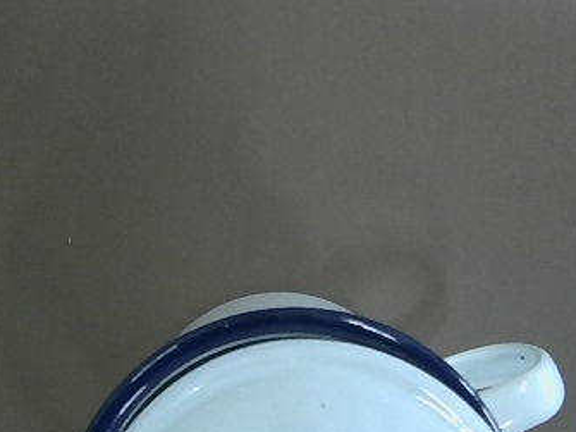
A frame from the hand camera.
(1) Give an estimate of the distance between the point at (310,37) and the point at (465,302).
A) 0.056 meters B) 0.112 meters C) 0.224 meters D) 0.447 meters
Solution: B) 0.112 meters
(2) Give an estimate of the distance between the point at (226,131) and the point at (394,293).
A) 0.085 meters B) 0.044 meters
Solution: A) 0.085 meters
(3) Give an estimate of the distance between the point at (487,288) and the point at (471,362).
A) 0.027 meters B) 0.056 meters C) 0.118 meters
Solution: B) 0.056 meters
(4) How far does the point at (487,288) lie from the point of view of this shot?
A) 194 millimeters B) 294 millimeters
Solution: B) 294 millimeters
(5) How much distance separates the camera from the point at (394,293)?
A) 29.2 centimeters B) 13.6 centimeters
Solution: A) 29.2 centimeters
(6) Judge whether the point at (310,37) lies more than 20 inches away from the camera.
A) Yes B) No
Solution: B) No
